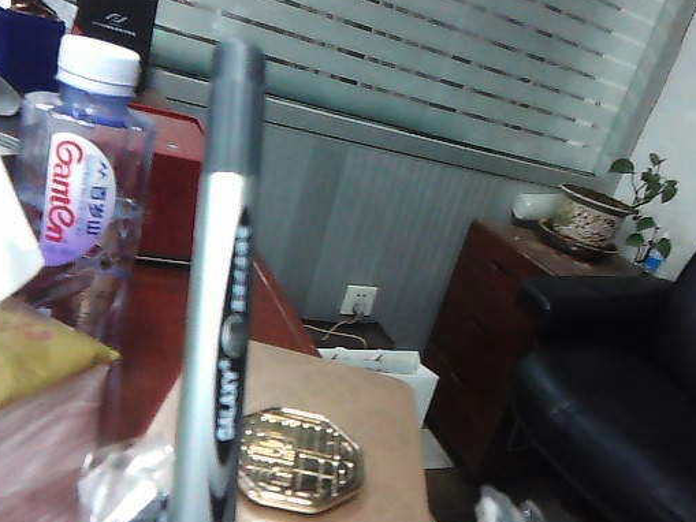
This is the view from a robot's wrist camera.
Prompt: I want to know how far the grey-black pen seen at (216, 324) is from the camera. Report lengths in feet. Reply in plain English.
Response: Roughly 0.3 feet from the viewpoint.

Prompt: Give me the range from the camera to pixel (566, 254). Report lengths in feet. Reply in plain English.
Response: Close to 4.9 feet.

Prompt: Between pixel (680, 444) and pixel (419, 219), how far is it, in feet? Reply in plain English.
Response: 2.6 feet

